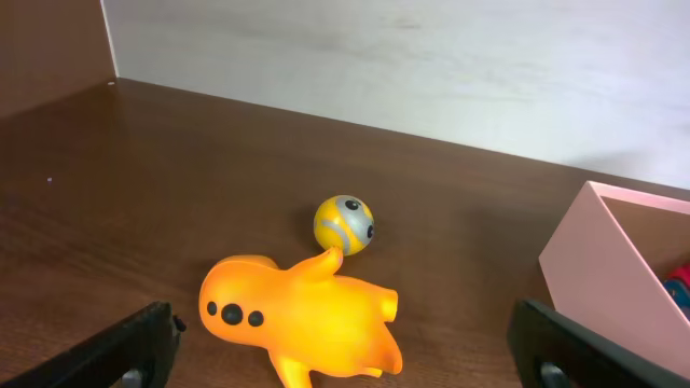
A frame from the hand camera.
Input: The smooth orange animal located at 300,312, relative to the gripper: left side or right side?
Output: It's left for the smooth orange animal located at 300,312.
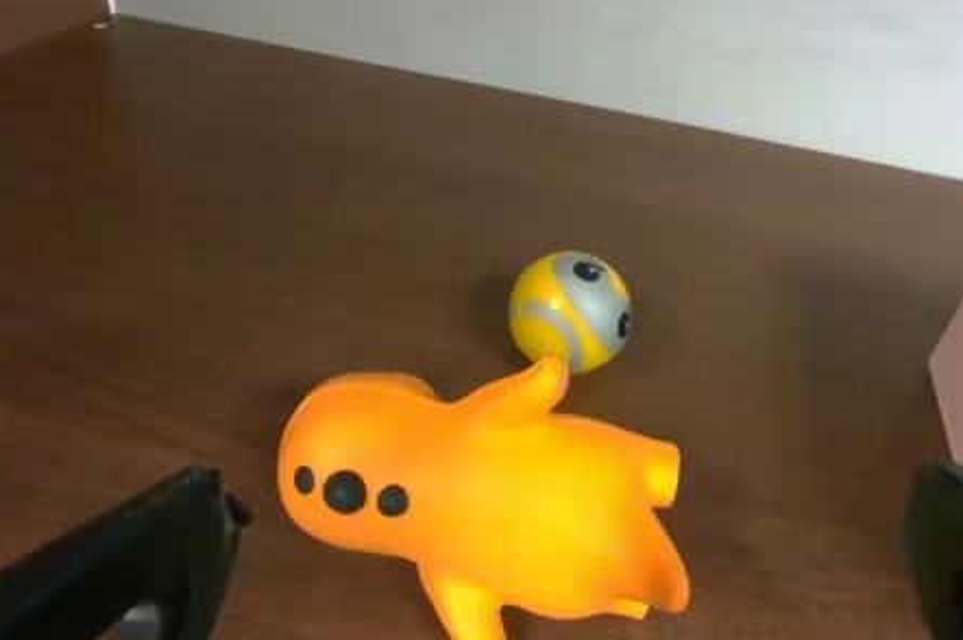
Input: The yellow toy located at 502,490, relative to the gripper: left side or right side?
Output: It's left for the yellow toy located at 502,490.
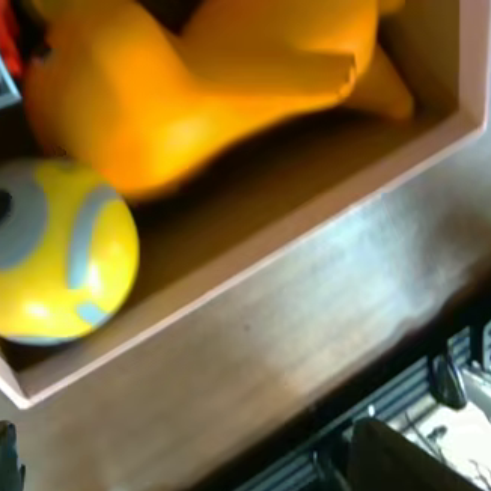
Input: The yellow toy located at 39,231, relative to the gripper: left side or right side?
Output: It's left for the yellow toy located at 39,231.
